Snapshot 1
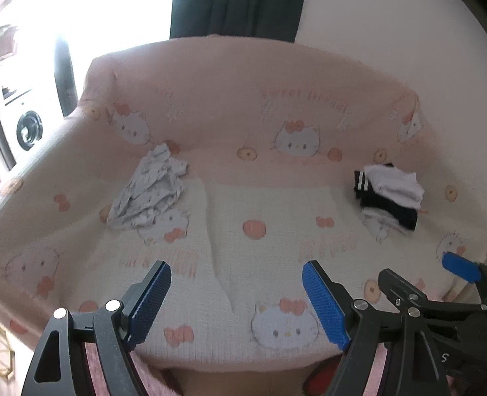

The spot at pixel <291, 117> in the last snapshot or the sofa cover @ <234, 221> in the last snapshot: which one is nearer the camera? The sofa cover @ <234, 221> in the last snapshot.
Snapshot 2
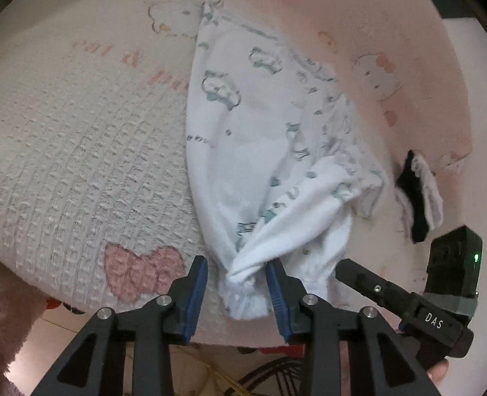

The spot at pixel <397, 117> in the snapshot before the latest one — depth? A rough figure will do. 60 cm.
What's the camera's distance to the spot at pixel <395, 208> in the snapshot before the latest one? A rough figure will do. 48 cm.
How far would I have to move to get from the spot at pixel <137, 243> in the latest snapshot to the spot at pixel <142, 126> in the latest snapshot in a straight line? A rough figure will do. 8 cm.
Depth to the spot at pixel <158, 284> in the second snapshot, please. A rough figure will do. 11 cm.
